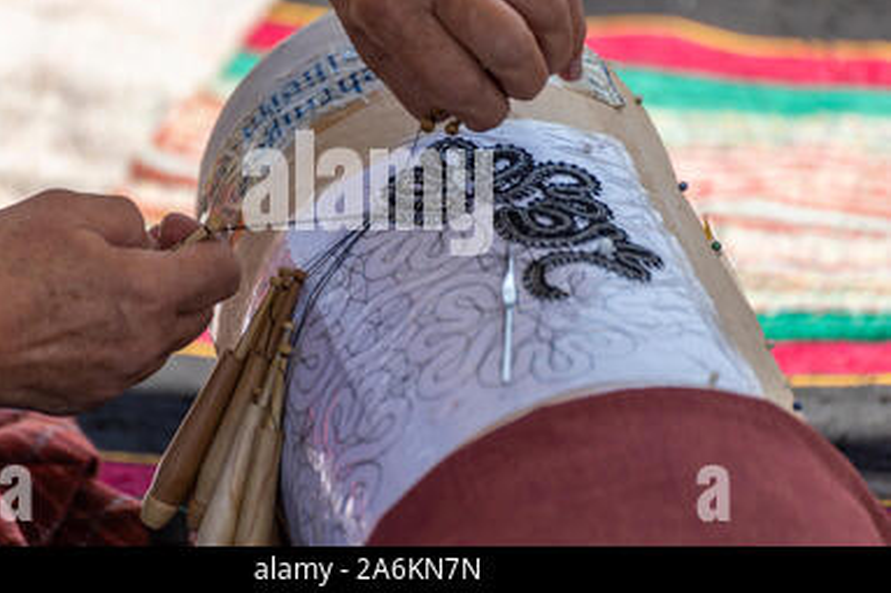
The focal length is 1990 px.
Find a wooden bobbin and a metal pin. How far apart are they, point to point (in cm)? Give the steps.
Wooden bobbin: pixel (201, 424), depth ≈ 94.5 cm
Metal pin: pixel (508, 315), depth ≈ 87.5 cm
Difference in the image plane ≈ 15.2 cm
Depth difference = 94.5 - 87.5 = 7.0 cm
Distance = √(difference in the image plane² + depth difference²) = √(15.2² + 7.0²) = 16.7 cm
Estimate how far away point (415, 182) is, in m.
0.973
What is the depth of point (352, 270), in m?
0.953
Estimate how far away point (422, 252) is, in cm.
92.8
